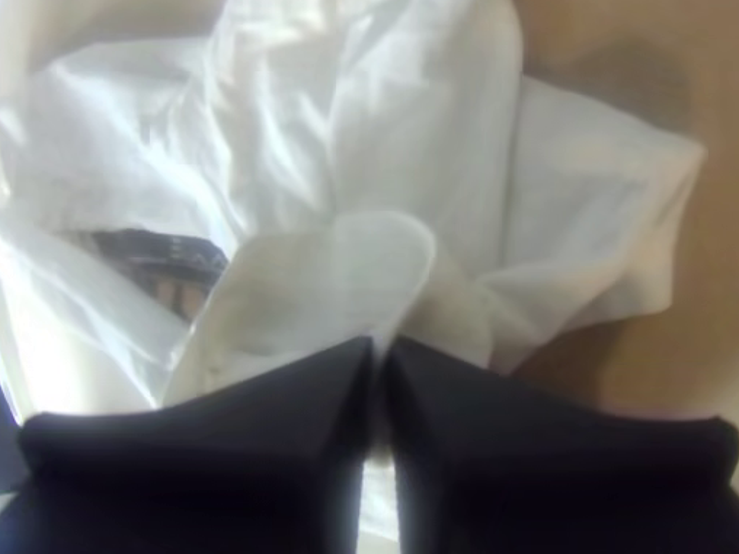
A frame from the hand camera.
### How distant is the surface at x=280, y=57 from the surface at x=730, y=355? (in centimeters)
About 20.0 cm, straight-line.

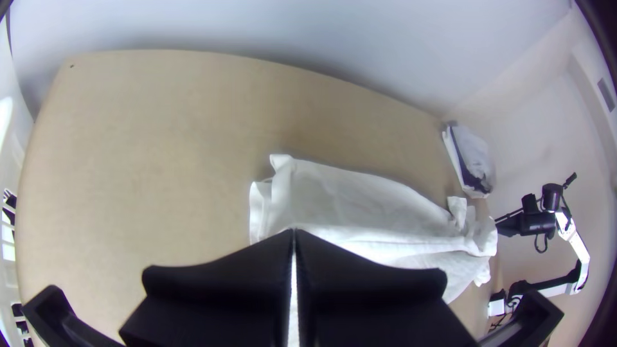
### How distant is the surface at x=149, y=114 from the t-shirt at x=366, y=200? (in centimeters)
About 28.5 cm, straight-line.

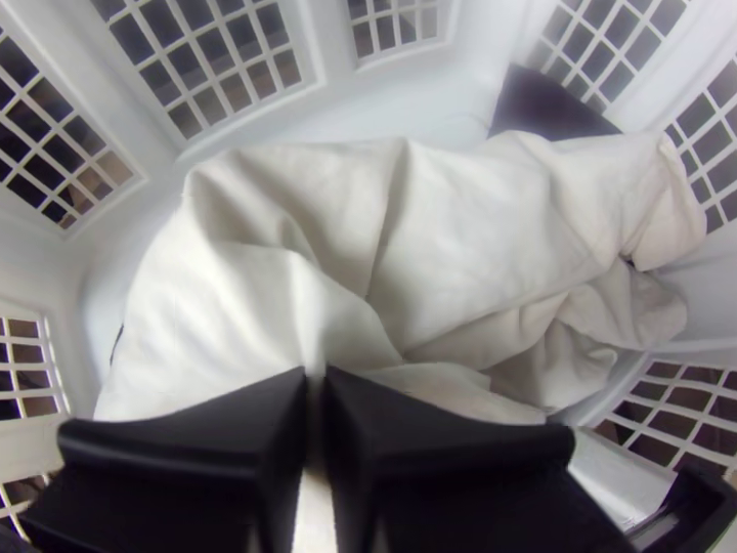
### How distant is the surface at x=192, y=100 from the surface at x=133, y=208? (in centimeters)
About 10.4 cm, straight-line.

